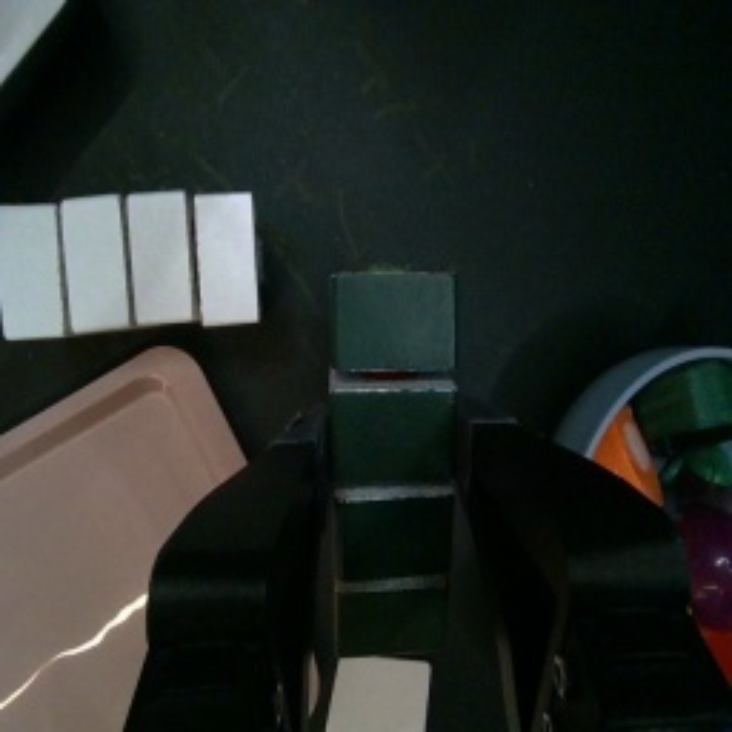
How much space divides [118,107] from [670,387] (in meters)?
0.268

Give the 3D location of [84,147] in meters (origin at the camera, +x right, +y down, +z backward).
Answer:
(-0.128, -0.075, -0.202)

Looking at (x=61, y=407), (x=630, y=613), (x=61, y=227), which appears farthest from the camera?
(x=61, y=407)

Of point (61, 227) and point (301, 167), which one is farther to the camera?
point (301, 167)

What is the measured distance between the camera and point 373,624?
124 mm

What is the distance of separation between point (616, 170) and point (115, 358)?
24.7cm

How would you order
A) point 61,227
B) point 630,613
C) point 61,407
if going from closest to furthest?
1. point 630,613
2. point 61,227
3. point 61,407

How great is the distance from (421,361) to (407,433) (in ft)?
0.049

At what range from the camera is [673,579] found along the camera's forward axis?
2.80 inches

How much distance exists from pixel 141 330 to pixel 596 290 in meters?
0.216

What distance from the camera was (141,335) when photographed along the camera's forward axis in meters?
0.201

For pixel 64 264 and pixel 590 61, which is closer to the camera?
pixel 64 264

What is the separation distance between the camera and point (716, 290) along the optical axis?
0.225m

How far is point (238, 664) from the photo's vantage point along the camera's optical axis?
0.226 ft

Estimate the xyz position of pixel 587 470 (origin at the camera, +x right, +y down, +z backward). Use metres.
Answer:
(0.045, 0.016, -0.091)

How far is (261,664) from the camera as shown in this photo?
0.228ft

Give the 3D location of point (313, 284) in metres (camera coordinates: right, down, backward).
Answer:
(-0.025, -0.029, -0.212)

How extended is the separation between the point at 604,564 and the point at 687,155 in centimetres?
22.0

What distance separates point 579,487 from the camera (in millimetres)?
85

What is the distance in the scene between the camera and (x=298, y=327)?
0.697 ft

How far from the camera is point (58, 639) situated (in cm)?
20.3

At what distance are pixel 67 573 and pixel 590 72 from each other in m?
0.304

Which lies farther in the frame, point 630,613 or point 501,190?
point 501,190
